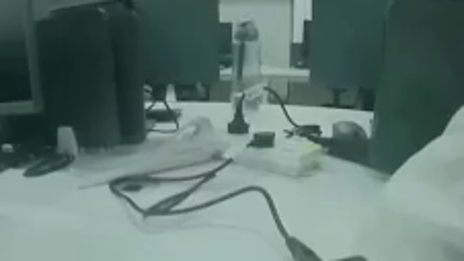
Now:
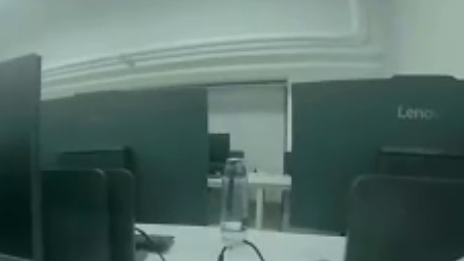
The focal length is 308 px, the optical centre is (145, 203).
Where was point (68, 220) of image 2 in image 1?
[68, 74]
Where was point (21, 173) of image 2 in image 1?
[12, 4]
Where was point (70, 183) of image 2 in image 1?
[68, 31]
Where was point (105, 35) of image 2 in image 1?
out of view
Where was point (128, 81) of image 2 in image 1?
out of view
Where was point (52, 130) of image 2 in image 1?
out of view
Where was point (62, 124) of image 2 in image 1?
out of view
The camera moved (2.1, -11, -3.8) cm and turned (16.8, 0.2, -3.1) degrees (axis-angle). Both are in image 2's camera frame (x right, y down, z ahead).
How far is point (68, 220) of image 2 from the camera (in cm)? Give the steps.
Match in image 1: (68, 74)
Lens distortion: too large to triangulate
Depth ≈ 59.5 cm
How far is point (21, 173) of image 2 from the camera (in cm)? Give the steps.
Match in image 1: (12, 4)
Lens distortion: too large to triangulate
Depth ≈ 43.6 cm
